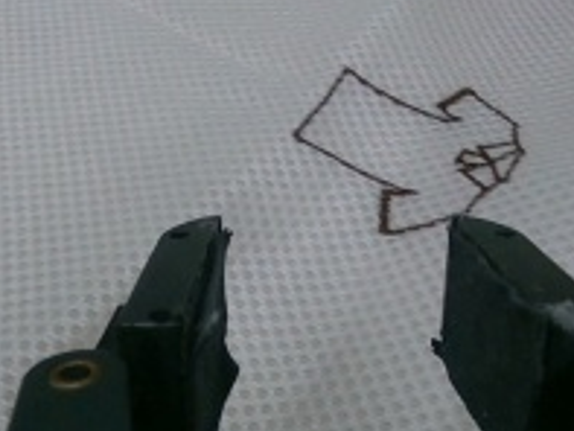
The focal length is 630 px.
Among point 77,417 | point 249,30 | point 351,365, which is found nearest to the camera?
point 77,417

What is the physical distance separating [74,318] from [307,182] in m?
0.07

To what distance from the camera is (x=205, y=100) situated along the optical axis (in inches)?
7.88

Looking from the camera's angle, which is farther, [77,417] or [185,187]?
[185,187]

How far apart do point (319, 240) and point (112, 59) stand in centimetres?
9.7

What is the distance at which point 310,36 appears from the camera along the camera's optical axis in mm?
218

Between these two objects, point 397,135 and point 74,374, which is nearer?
point 74,374

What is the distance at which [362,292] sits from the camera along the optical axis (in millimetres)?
163

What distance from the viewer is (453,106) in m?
0.20

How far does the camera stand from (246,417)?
0.14 m

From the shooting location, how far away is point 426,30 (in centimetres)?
22.0

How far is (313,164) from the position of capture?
0.19 meters

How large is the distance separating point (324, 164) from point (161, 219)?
0.05 meters

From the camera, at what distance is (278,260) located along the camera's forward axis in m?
0.17

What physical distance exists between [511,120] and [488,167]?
0.02 metres

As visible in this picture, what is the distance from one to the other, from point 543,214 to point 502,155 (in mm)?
23

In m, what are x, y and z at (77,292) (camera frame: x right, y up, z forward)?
(-0.054, -0.020, 0.161)

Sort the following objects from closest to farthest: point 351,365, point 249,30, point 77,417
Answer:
point 77,417
point 351,365
point 249,30

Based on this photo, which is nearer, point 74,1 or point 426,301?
point 426,301

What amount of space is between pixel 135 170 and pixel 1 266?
0.04 meters

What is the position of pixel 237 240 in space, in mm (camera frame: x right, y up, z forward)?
(-13, -7, 171)

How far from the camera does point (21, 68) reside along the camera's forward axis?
20.7 centimetres

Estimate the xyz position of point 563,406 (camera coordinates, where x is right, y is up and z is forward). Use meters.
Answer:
(0.032, -0.022, 0.072)
